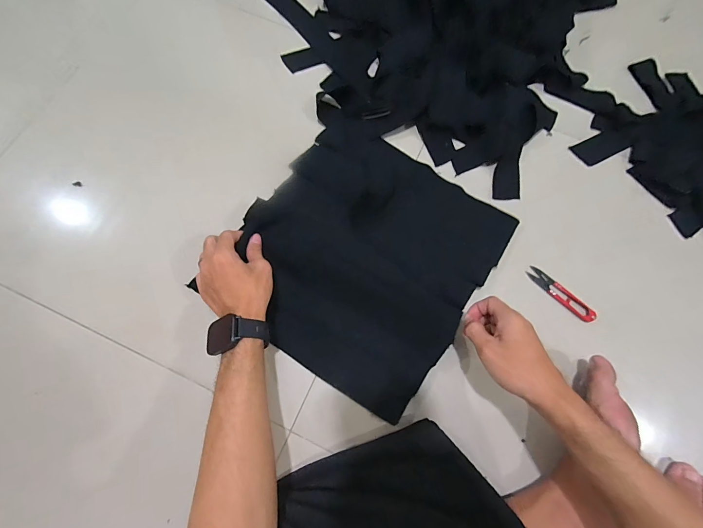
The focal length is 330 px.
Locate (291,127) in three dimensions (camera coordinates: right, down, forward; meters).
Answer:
(-0.099, -0.227, 0.552)

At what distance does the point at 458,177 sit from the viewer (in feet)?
1.746

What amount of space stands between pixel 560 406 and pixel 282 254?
366 mm

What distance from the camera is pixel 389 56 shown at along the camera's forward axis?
1.866ft

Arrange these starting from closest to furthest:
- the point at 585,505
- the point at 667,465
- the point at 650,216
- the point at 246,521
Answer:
1. the point at 246,521
2. the point at 585,505
3. the point at 667,465
4. the point at 650,216

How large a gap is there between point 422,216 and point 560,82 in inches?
14.69

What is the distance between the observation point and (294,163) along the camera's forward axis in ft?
1.741

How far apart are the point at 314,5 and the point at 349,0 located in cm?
7.5

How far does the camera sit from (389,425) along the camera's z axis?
0.426 metres

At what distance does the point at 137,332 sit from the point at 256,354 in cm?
20.9

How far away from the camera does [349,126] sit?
1.809 ft

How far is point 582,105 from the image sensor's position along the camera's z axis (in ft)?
1.885

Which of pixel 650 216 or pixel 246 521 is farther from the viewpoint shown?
pixel 650 216

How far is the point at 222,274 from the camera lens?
391 millimetres

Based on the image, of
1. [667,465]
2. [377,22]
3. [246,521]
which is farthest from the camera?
[377,22]

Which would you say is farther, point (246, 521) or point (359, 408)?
point (359, 408)

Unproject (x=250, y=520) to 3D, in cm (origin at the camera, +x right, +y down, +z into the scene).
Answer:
(-8.6, 21.9, 28.3)

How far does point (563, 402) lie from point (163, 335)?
1.564 feet

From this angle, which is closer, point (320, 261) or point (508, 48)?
point (320, 261)

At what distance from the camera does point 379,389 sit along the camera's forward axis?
43.7cm

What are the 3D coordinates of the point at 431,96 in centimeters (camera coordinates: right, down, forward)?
(13.3, -27.9, 55.2)

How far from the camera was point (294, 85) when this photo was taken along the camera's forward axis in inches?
22.72

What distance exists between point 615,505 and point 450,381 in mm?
191
